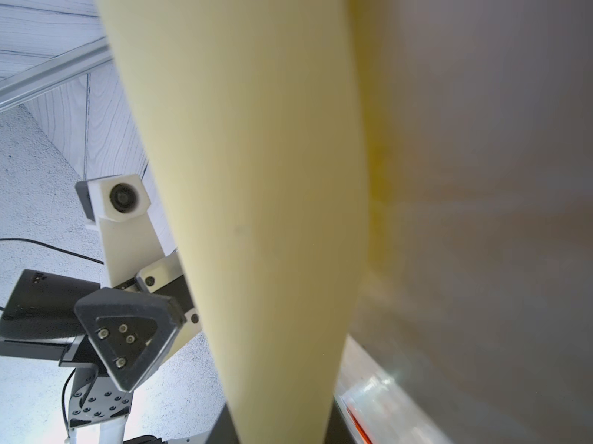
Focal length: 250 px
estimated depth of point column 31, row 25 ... 34.3 centimeters
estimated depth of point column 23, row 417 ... 55.3 centimeters
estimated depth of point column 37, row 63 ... 41.2 centimeters
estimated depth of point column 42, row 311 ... 17.9 centimeters
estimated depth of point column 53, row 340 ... 19.8 centimeters
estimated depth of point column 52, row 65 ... 43.3 centimeters
